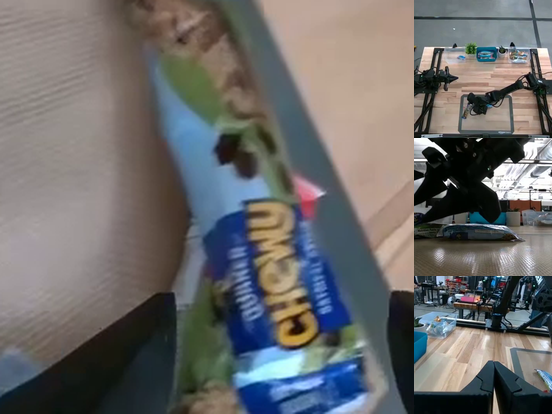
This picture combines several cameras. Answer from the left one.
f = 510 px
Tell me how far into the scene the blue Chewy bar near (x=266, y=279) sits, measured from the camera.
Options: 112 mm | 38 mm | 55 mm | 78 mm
112 mm

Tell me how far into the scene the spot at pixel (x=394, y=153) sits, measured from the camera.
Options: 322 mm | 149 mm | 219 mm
219 mm

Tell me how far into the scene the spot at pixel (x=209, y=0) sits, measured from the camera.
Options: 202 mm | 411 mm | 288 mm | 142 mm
142 mm

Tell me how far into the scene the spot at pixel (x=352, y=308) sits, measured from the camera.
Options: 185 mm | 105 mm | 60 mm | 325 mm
185 mm

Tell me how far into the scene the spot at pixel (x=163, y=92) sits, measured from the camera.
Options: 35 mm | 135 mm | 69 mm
135 mm

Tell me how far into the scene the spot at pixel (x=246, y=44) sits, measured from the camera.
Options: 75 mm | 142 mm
142 mm

